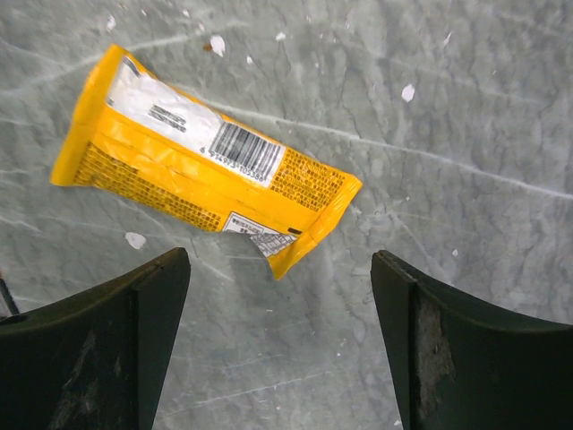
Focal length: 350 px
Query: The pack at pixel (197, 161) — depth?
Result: 0.155 metres
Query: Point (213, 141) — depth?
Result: 0.154 metres
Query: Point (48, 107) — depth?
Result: 0.161 metres
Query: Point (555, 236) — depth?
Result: 0.212 metres
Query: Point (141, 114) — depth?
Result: 0.148 metres
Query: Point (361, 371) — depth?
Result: 0.230 metres
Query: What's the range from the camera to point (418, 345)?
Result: 0.096 metres
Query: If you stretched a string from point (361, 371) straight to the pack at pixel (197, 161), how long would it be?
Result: 0.171 metres
